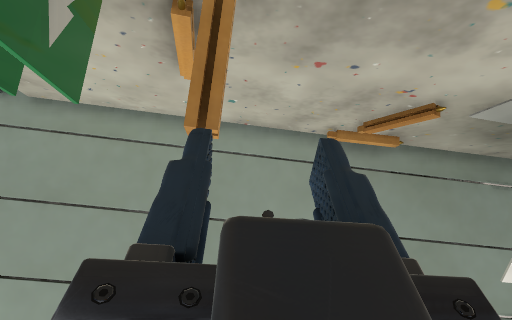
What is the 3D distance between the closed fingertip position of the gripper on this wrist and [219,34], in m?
0.088

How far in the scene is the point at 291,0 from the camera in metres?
0.304

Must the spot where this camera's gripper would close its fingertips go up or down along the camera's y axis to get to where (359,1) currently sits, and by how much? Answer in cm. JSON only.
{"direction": "up", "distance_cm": 15.1}

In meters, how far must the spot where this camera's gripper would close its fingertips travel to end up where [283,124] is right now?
0.526

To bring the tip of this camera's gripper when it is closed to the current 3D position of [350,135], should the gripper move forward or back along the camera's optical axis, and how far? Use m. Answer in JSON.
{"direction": "forward", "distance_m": 0.514}

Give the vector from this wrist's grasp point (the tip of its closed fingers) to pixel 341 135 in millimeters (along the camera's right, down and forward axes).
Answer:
(183, -52, 513)

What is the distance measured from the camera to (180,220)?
3.77 inches

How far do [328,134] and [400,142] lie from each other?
16.3 cm

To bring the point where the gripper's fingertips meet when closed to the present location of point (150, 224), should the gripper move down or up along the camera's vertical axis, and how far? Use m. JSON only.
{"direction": "down", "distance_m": 0.021}

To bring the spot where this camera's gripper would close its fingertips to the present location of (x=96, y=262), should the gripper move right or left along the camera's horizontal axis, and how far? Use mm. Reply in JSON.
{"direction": "left", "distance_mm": 40}

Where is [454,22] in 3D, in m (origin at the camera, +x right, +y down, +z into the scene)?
(0.202, -0.140, 0.312)

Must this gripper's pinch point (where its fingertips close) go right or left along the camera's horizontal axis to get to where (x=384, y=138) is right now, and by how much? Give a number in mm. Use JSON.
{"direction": "right", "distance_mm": 279}

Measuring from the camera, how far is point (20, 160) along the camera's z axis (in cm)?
64.1

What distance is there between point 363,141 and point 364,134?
1.6 cm

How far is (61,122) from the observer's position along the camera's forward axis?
665 mm

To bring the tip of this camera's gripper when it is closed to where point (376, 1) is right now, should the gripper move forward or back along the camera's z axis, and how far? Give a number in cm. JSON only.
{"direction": "forward", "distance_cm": 13.6}

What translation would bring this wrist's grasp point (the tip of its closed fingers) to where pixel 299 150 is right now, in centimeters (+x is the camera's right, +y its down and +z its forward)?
(9.7, -2.0, 55.3)

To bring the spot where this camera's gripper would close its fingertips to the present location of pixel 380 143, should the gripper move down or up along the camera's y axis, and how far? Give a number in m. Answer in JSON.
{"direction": "up", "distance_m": 0.035}

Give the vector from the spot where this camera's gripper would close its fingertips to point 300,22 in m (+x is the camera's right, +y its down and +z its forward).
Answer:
(0.045, -0.148, 0.177)

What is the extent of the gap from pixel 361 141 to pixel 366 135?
0.017m
